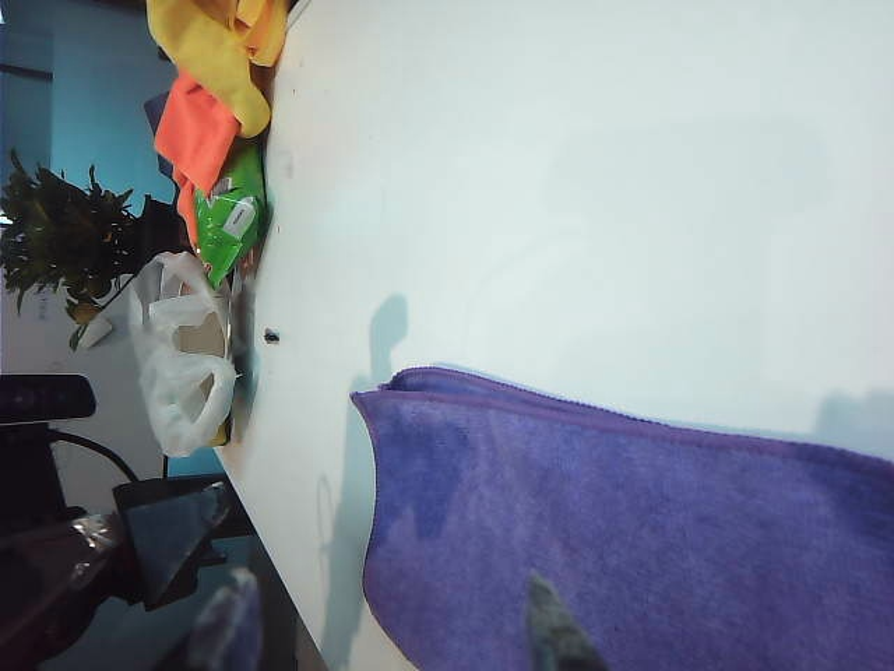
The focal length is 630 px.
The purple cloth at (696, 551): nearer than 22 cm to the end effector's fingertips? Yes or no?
Yes
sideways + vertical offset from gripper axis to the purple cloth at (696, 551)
Right: 7.7 cm and down: 6.8 cm
